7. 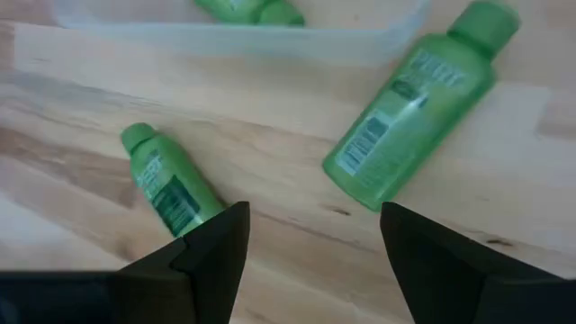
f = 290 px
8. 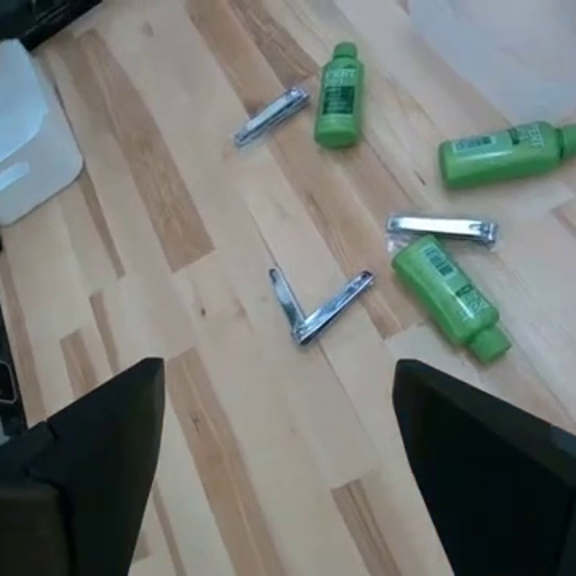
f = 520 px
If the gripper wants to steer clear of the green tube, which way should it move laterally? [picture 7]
Right
